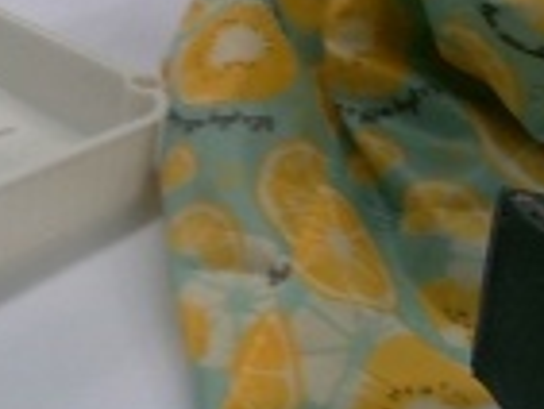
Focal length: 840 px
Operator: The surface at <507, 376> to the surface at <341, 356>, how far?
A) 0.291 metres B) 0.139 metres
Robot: B)
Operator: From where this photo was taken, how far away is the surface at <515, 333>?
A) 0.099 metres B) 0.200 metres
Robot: A)
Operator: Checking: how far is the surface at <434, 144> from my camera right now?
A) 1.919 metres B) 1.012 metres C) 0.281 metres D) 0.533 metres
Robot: C)
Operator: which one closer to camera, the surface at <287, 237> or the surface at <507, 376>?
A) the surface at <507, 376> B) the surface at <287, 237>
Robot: A)
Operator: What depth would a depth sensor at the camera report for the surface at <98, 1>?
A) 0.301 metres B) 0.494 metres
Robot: B)
